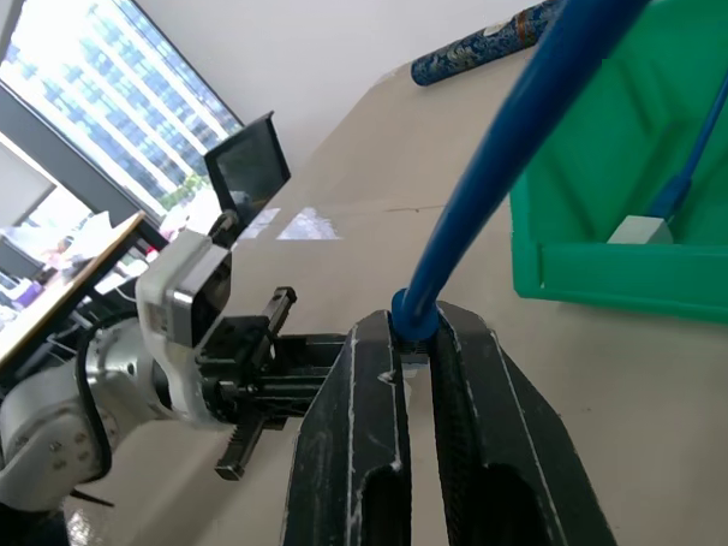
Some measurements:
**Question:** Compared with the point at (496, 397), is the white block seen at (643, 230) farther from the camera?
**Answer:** yes

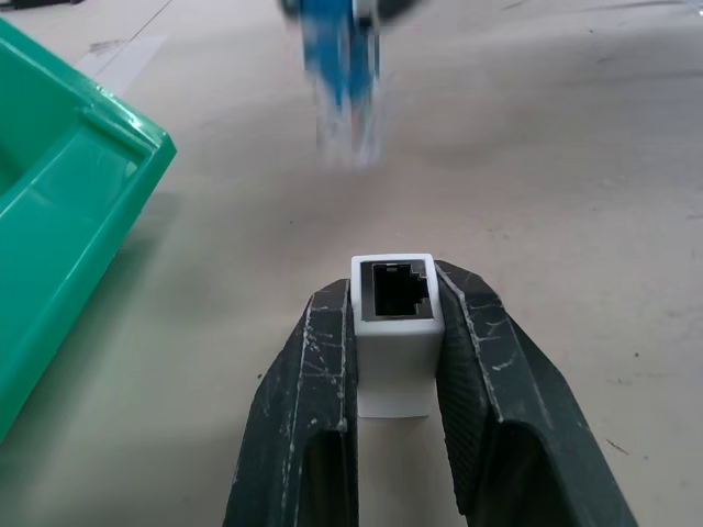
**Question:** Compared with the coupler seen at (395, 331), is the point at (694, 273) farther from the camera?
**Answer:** yes

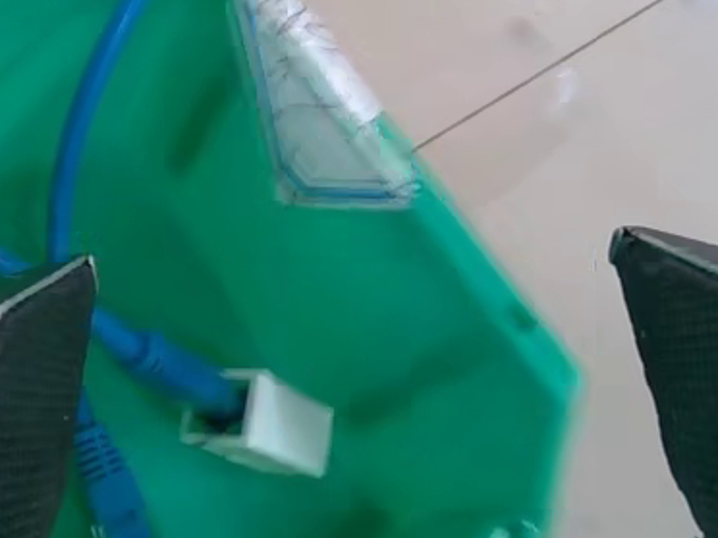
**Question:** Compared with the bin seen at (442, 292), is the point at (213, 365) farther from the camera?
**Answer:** yes

